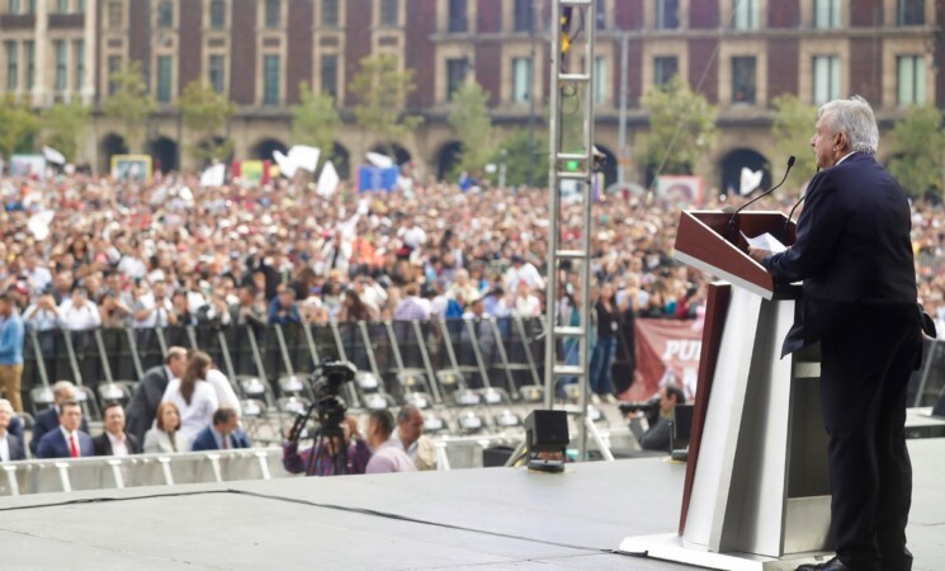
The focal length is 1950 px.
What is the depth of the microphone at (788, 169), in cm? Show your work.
Edge pixels: (795, 159), (727, 230)
Real span across the view ≈ 34.5 cm
Span in pixels = sqrt((795 - 727)^2 + (230 - 159)^2) = 98 px
Depth = focal length * real span / span in pixels = 1950 * 34.5 / 98 = 686.5 cm
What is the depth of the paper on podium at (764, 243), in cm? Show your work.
Edge pixels: (742, 233), (787, 248)
Real span across the view ≈ 16.3 cm
Span in pixels = sqrt((787 - 742)^2 + (248 - 233)^2) = 47 px
Depth = focal length * real span / span in pixels = 1950 * 16.3 / 47 = 676.3 cm
